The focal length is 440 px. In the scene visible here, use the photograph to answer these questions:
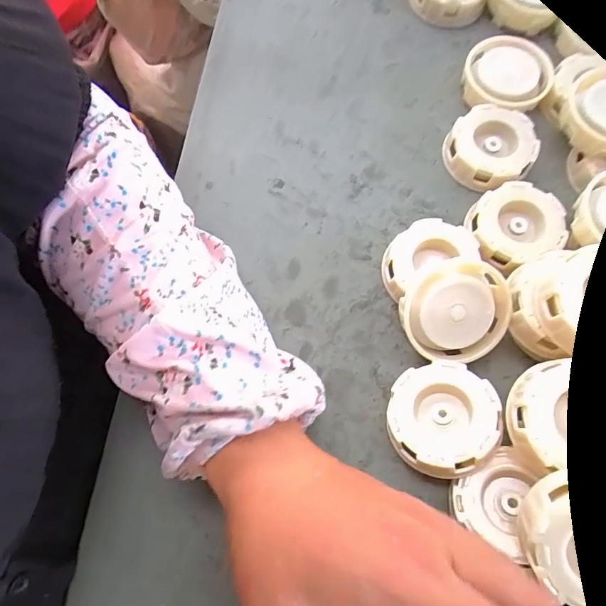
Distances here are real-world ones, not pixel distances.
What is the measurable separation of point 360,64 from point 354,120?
52 mm

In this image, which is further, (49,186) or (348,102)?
(348,102)

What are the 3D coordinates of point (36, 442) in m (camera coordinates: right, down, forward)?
(-0.116, 0.061, 0.193)

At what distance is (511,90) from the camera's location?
33.0 centimetres

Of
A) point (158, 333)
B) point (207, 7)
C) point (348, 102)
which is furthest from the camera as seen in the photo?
point (207, 7)

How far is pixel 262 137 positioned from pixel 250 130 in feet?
0.04

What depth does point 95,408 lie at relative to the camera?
25.8cm

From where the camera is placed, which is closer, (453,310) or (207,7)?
(453,310)

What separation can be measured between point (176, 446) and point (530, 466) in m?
0.18

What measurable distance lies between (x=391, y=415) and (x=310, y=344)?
0.07m

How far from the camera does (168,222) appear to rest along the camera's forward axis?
0.23m

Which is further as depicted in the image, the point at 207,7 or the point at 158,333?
the point at 207,7

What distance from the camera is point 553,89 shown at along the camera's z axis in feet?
1.08

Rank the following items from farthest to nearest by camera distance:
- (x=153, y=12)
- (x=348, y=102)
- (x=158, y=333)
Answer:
(x=153, y=12), (x=348, y=102), (x=158, y=333)

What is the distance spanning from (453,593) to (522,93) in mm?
330

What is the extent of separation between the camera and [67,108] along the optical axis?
0.20m

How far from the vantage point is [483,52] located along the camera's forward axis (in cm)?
34.4

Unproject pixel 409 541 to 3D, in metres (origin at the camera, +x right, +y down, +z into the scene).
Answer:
(0.042, 0.094, 0.174)

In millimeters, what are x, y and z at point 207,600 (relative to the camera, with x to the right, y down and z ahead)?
(-53, 164, 244)

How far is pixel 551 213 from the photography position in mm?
297

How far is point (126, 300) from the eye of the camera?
0.717ft

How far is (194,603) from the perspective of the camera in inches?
9.61

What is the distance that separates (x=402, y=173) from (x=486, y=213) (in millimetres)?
66
